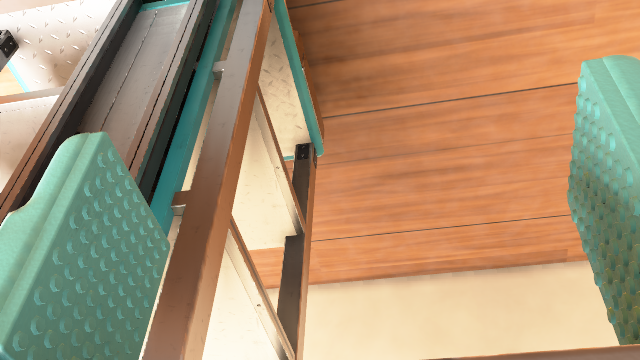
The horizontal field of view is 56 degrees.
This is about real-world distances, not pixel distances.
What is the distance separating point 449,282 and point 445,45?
0.76 meters

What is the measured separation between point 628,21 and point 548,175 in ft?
1.38

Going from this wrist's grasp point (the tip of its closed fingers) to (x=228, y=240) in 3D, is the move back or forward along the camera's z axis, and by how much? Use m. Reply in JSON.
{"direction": "forward", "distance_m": 0.553}

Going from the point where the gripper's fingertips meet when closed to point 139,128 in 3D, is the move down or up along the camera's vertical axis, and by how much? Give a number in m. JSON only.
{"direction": "up", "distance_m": 0.057}

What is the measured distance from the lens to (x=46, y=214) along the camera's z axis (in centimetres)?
10.9

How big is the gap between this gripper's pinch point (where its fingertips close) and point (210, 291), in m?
0.48

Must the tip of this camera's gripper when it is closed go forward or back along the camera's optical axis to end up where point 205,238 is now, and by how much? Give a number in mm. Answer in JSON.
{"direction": "forward", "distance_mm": 473}

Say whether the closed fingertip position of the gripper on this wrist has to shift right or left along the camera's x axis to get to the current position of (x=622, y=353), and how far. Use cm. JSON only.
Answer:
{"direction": "right", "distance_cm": 2.6}

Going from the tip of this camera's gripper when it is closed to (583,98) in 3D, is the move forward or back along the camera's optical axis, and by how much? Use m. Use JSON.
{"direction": "back", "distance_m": 0.019}

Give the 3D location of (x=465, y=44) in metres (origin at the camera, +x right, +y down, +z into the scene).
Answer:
(0.298, -0.277, 1.233)

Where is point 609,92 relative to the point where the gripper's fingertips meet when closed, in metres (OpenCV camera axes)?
(0.044, -0.012, -0.029)

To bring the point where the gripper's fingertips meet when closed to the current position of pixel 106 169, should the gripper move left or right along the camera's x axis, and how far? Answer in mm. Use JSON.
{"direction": "left", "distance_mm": 50}

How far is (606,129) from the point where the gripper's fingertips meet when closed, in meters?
0.05

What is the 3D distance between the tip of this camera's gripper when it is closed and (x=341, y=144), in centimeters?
130.5

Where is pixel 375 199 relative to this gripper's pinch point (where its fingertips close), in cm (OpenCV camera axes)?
(13.8, 5.3, 142.6)

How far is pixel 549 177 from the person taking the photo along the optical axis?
4.849 ft

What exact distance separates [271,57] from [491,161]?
63.3 cm

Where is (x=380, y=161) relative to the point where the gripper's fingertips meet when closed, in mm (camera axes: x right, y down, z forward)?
(142, -42, 1334)

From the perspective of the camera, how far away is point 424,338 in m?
1.62

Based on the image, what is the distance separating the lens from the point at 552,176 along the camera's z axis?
1475 millimetres
